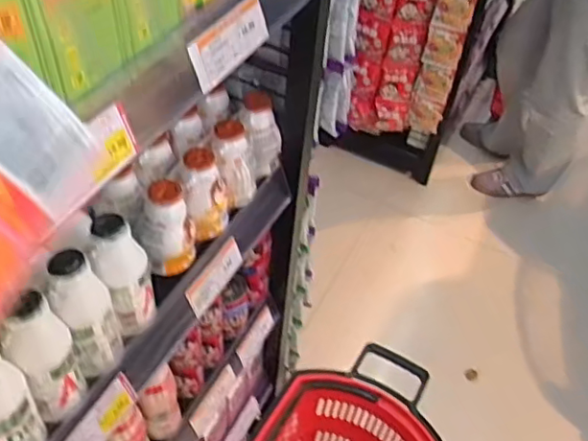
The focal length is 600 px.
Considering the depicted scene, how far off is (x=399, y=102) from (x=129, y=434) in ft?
4.605

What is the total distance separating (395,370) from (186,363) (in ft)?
1.873

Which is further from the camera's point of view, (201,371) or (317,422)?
(317,422)

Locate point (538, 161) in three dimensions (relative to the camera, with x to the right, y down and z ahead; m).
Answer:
(0.789, -0.190, 1.929)

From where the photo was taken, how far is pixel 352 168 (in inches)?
84.72

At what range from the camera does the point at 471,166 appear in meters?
2.184

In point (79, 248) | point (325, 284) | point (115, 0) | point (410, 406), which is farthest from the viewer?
point (325, 284)

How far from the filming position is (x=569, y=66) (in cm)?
165.8

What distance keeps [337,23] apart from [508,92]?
1.525 metres

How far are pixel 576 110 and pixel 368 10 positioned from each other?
26.44 inches

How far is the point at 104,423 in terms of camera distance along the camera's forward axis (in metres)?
0.547

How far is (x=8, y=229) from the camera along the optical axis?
0.344 feet

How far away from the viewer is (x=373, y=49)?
1.750 meters

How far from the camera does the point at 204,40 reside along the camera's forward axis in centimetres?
45.6

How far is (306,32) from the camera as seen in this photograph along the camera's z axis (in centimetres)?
61.4

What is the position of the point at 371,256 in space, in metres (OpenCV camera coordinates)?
(0.292, 0.135, 2.248)

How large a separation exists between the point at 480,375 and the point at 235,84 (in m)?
1.142

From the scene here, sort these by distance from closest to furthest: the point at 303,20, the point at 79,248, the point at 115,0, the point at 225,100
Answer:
1. the point at 115,0
2. the point at 79,248
3. the point at 303,20
4. the point at 225,100

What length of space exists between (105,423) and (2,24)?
0.379 meters

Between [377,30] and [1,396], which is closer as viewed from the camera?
[1,396]

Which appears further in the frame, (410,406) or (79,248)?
(410,406)

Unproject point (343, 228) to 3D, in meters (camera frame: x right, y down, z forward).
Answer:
(0.185, 0.030, 2.221)

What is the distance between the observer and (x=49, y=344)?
0.464m
